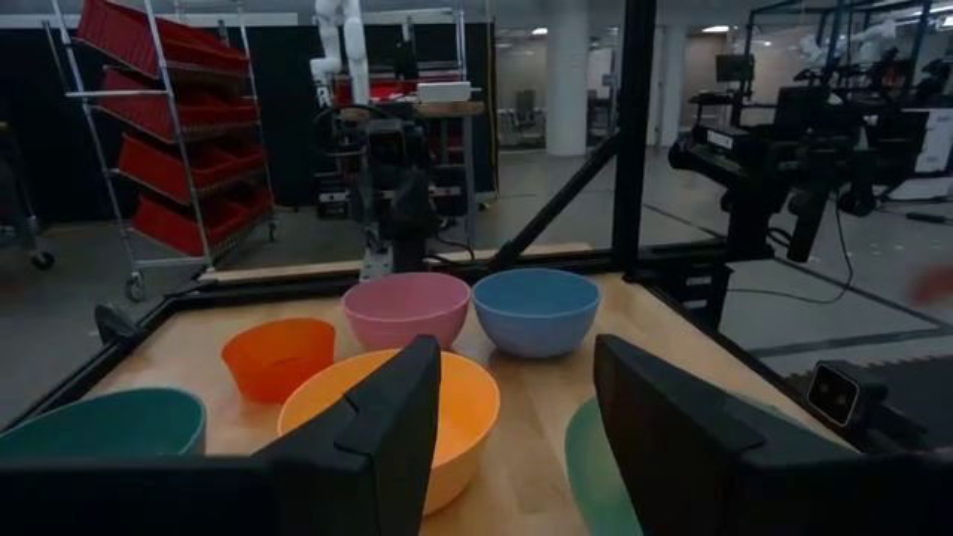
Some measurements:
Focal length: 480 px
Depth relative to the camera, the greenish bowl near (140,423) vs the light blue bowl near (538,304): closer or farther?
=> closer
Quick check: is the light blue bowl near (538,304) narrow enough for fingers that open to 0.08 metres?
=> nope
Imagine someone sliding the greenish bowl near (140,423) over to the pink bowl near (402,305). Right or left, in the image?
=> right
